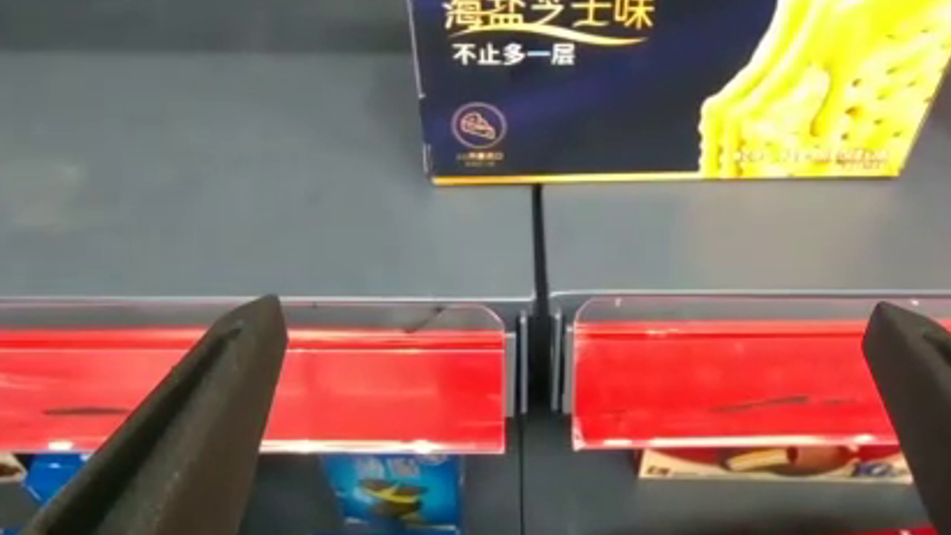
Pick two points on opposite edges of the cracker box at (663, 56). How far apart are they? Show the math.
Physical size ≈ 15.8 cm
Endpoints: (417, 56), (949, 56)
Apparent size = 949 - 417 = 532 px
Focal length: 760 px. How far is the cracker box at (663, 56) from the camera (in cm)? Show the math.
Distance = focal length × physical size / apparent size = 760 × 15.8 / 532 = 22.6 cm
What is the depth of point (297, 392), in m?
0.22
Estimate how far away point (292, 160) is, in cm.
26.2
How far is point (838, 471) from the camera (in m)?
0.62
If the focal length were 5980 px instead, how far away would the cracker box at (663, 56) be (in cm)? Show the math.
Distance = focal length × physical size / apparent size = 5980 × 15.8 / 532 = 177.6 cm
